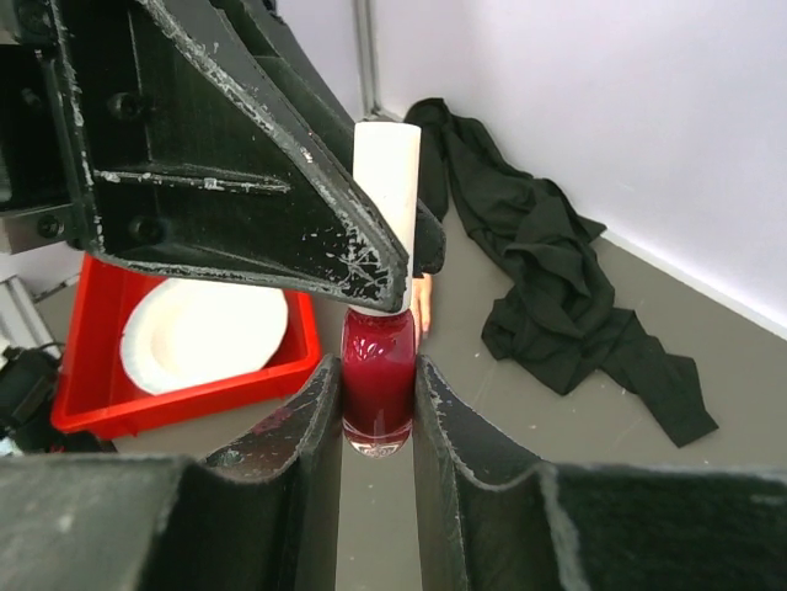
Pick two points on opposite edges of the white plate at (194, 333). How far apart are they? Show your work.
True span ≈ 20.9 cm
Edges: (120, 347), (287, 307)
Span in the image = √((287 - 120)² + (347 - 307)²) = 172 px
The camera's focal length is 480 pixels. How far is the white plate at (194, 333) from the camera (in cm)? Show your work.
Depth = focal length × true span / span in the image = 480 × 20.9 / 172 = 58.3 cm
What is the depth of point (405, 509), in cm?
51.1
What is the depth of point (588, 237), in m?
0.715
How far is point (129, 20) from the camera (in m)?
0.109
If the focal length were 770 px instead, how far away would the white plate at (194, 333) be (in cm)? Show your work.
Depth = focal length × true span / span in the image = 770 × 20.9 / 172 = 93.6 cm
